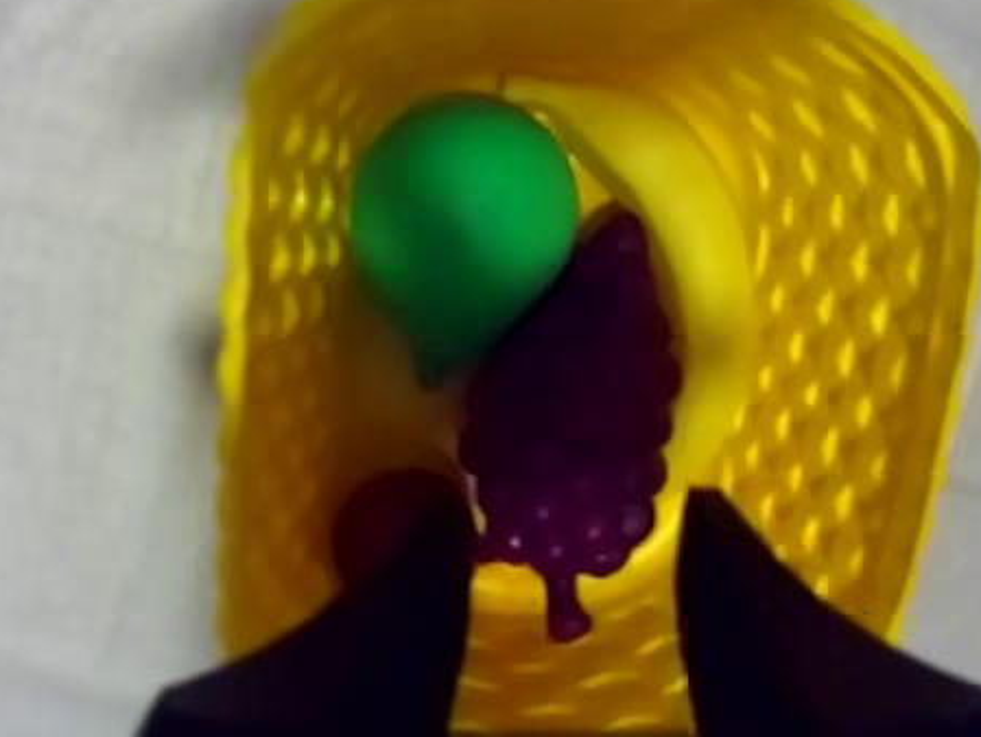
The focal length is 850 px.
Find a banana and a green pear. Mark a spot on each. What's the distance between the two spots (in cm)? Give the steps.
Banana: pixel (676, 162), depth ≈ 24.9 cm
Green pear: pixel (468, 221), depth ≈ 21.0 cm
Gap across the image ≈ 6.0 cm
Depth gap = 24.9 - 21.0 = 3.9 cm
Straight-line distance = √(gap across the image² + depth gap²) = √(6.0² + 3.9²) = 7.2 cm
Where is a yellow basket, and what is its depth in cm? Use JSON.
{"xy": [901, 243], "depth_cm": 23.0}
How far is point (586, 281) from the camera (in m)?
0.242
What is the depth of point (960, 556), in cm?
34.3
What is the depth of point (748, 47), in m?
0.222
